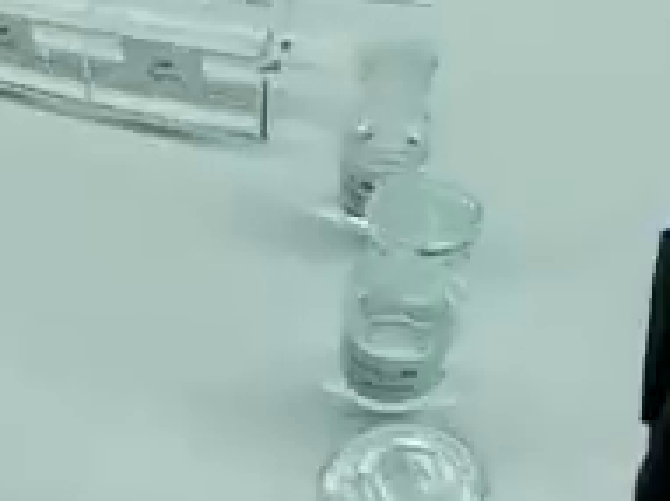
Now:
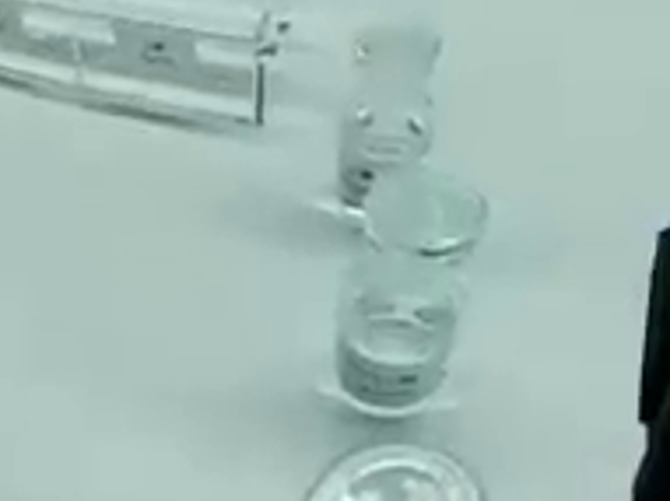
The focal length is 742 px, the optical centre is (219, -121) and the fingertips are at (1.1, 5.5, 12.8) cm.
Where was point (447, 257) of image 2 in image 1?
[443, 258]
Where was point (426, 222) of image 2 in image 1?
[423, 226]
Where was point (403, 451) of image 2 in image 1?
[409, 431]
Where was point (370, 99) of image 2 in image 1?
[370, 114]
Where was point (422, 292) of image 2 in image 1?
[422, 292]
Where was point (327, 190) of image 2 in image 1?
[330, 200]
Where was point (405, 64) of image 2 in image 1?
[403, 81]
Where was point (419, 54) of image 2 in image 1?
[417, 70]
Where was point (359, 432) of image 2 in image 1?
[362, 426]
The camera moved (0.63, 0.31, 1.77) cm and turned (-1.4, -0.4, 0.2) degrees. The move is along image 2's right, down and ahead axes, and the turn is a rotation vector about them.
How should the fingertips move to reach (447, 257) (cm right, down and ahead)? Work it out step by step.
Same point in image 1: (443, 258)
Lens distortion: too large to triangulate
Estimated depth ≈ 18.5 cm
Right of the camera ≈ 6.5 cm
Down from the camera ≈ 10.8 cm
From the fingertips = (right, down, depth) − fingertips = (6.5, 10.8, 18.5) − (1.1, 5.5, 12.8) = (5.4, 5.3, 5.7) cm
Would closing now pinch that exact spot? no
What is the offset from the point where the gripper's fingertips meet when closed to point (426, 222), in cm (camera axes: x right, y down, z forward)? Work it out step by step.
Same point in image 1: (423, 226)
Lens distortion: too large to triangulate
Estimated depth ≈ 19.3 cm
Right of the camera ≈ 6.0 cm
Down from the camera ≈ 10.0 cm
From the fingertips = (right, down, depth) − fingertips = (6.0, 10.0, 19.3) − (1.1, 5.5, 12.8) = (4.9, 4.5, 6.5) cm
Would closing now pinch that exact spot? no
